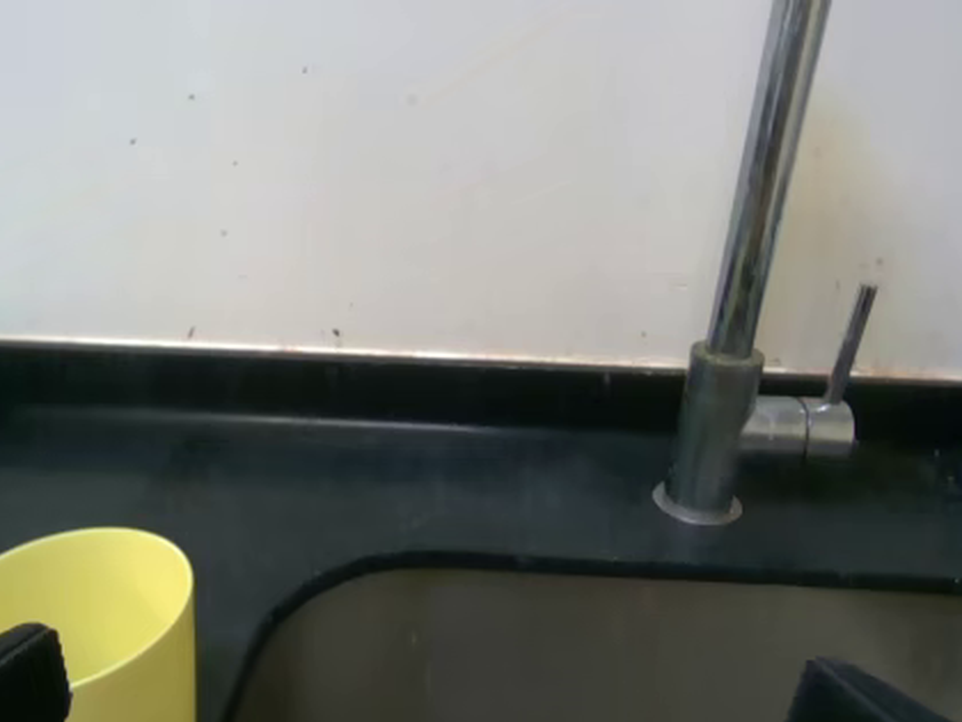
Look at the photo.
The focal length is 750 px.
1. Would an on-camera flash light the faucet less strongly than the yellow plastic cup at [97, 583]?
Yes
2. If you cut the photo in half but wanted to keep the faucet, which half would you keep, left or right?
Right
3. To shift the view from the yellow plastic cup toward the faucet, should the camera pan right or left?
Right
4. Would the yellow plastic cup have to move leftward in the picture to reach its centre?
No
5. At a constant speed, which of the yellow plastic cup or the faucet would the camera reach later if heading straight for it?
The faucet
